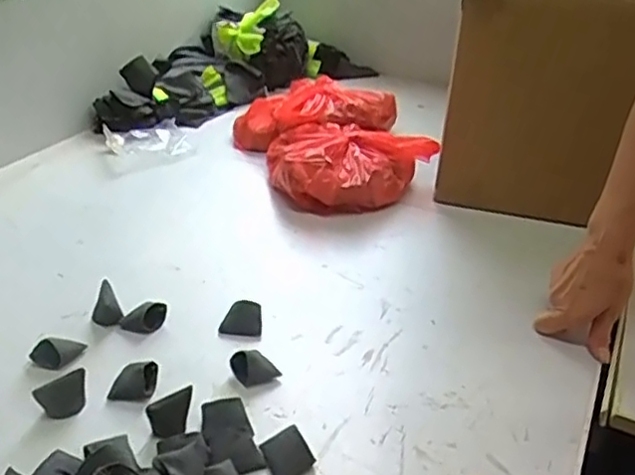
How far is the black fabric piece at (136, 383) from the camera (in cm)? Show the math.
Opposite edges: (107, 398), (157, 364)
Actual size ~ 5.6 cm
Apparent size = sqrt((157 - 107)**2 + (398 - 364)**2) = 60 px
Focal length ~ 650 px
Depth = focal length * actual size / apparent size = 650 * 5.6 / 60 = 60.7 cm
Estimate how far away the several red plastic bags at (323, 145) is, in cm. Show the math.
Opposite edges: (286, 89), (396, 202)
Actual size ~ 24.6 cm
Apparent size = sqrt((396 - 286)**2 + (202 - 89)**2) = 158 px
Depth = focal length * actual size / apparent size = 650 * 24.6 / 158 = 101.2 cm
